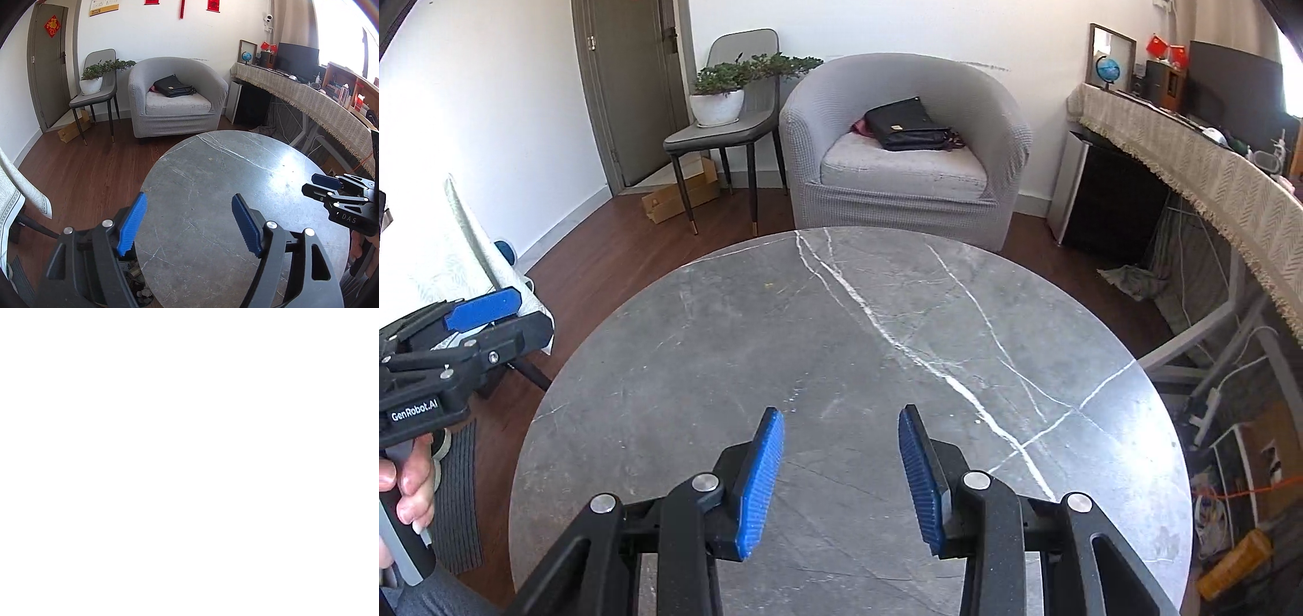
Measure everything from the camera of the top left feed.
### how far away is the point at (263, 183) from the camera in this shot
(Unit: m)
Approximately 0.254 metres.

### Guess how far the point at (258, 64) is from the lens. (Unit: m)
Approximately 1.313 metres.

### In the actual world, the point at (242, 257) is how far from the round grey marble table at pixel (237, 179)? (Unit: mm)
Approximately 143 millimetres.

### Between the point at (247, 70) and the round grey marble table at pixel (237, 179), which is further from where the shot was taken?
The point at (247, 70).

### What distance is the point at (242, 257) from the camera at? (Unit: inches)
Approximately 5.9 inches.

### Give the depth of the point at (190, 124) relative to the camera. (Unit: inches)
Approximately 42.1 inches.

